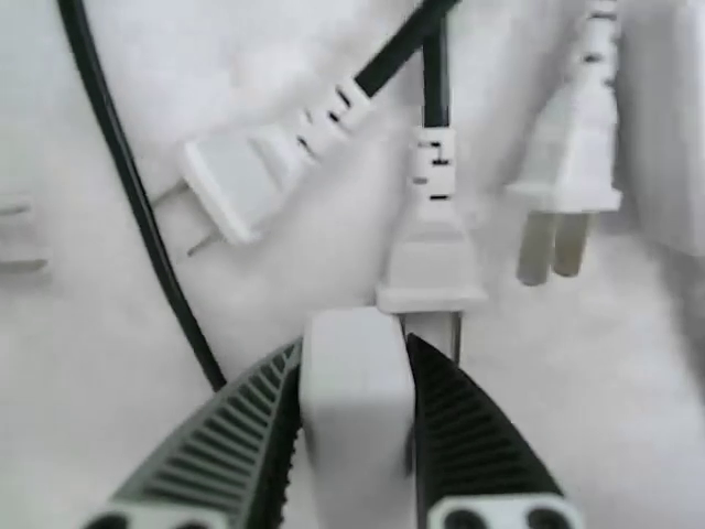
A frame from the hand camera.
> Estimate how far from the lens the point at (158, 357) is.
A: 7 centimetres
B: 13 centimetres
B
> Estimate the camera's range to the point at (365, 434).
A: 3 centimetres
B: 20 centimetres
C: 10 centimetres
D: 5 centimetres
C
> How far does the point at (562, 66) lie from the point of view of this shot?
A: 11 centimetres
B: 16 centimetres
A
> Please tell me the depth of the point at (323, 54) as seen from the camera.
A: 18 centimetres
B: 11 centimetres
B
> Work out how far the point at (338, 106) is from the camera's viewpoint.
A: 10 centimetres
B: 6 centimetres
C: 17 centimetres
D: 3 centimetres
A
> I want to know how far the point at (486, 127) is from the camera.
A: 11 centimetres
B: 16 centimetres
A
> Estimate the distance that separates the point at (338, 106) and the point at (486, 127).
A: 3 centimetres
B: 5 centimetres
A
